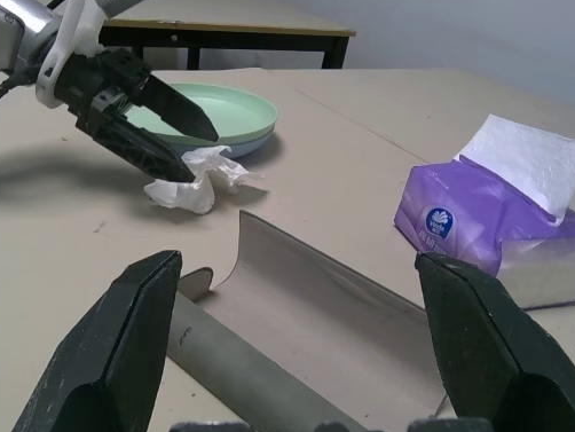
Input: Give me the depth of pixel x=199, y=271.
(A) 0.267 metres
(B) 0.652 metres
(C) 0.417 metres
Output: A
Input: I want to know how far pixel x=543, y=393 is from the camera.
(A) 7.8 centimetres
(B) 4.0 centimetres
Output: A
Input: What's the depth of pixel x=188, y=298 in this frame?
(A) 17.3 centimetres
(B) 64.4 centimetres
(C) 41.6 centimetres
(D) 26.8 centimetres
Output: D
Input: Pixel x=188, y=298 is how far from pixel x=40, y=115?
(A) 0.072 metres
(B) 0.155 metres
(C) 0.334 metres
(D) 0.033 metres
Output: C
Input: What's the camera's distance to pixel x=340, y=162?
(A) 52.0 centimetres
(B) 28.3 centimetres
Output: A
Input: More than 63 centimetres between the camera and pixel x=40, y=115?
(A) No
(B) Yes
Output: A
